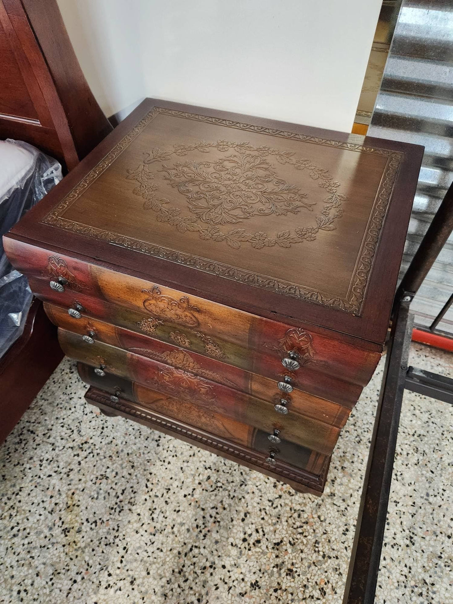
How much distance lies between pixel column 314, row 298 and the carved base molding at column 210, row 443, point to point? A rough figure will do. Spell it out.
fifty centimetres
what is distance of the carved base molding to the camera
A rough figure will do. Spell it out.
one hundred ten centimetres
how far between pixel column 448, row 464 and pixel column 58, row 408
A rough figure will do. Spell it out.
ninety-one centimetres
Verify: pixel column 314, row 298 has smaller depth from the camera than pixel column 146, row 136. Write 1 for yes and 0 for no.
1
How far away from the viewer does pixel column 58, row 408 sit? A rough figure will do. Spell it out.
one hundred twenty-five centimetres
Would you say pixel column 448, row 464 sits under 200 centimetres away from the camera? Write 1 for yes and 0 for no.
1
